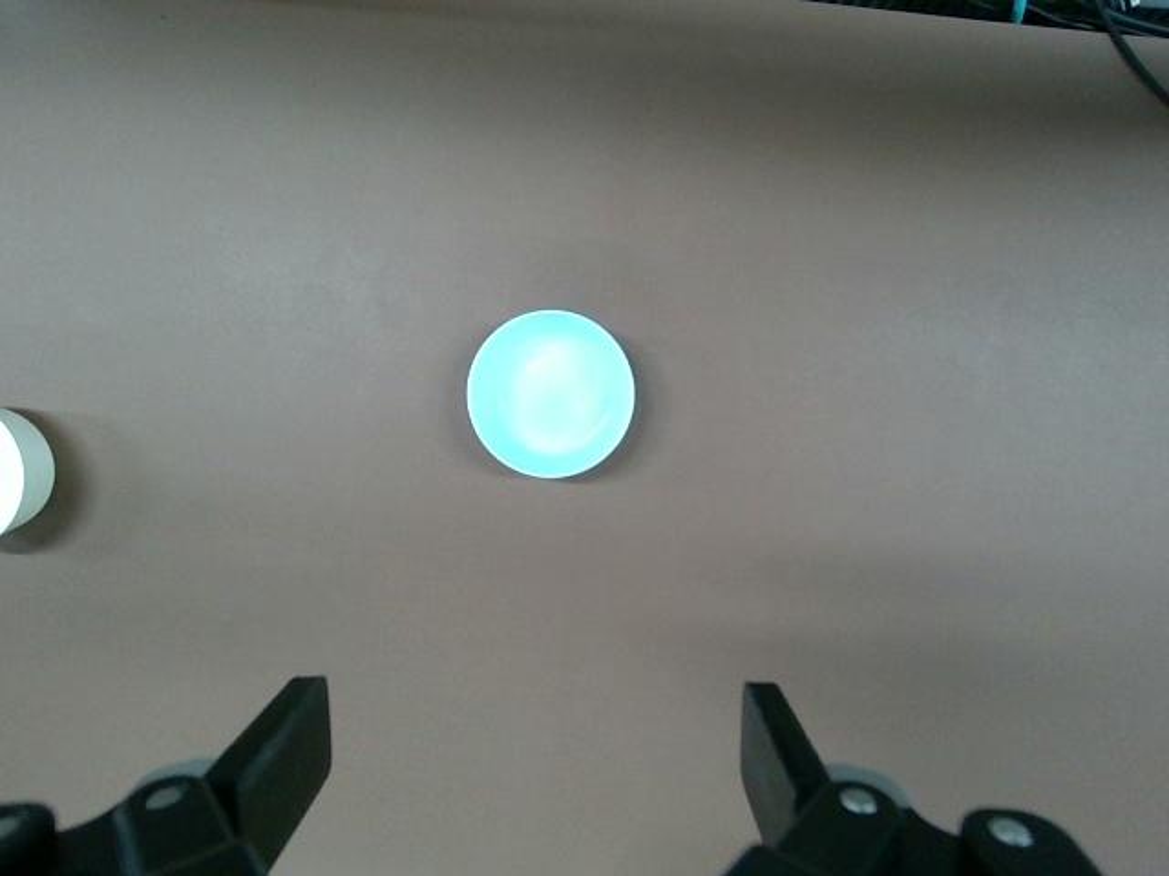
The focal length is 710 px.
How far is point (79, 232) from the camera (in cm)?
55.9
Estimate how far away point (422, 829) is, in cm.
56.8
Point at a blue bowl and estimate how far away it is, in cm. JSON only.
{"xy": [550, 382], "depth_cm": 54.5}
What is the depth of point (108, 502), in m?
0.567
